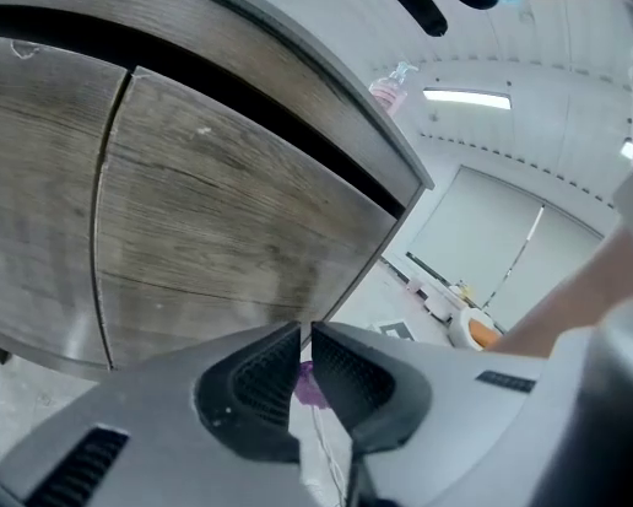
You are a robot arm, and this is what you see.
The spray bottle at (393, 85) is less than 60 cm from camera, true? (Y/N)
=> Y.
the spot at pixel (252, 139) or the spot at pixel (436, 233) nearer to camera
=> The spot at pixel (252, 139).
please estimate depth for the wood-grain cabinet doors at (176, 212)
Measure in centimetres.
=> Roughly 13.8 cm.
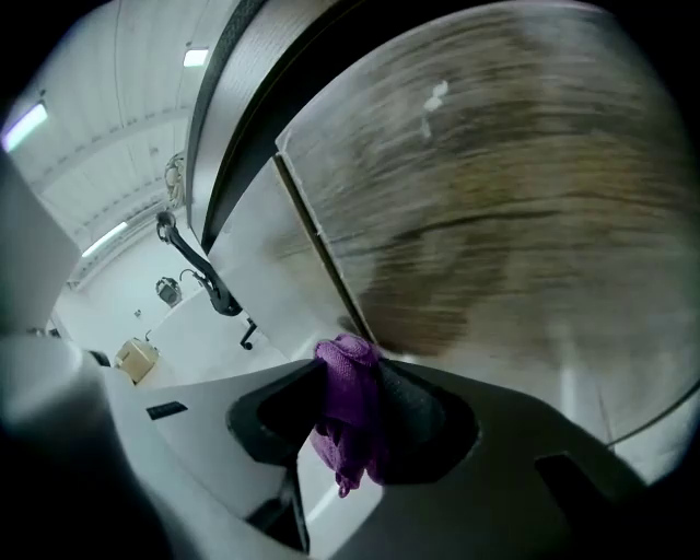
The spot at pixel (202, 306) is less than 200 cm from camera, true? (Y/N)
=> Y.
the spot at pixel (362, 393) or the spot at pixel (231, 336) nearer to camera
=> The spot at pixel (362, 393).
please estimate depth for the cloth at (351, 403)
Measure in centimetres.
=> Roughly 8.6 cm.
